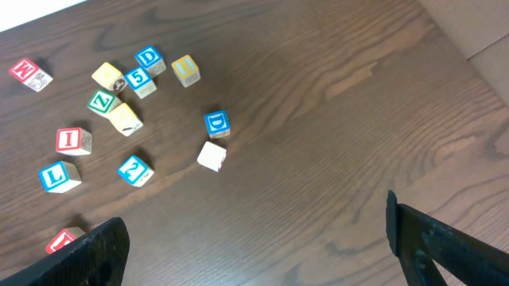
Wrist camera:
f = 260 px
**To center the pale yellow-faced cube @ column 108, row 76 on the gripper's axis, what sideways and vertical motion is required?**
Correction is 214mm to the left and 2mm up.

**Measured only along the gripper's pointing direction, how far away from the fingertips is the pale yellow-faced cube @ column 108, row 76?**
310mm more.

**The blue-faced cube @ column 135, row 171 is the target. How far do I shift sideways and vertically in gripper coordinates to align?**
Move the gripper 157mm to the left and 107mm down.

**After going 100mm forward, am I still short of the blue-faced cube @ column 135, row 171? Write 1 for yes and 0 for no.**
1

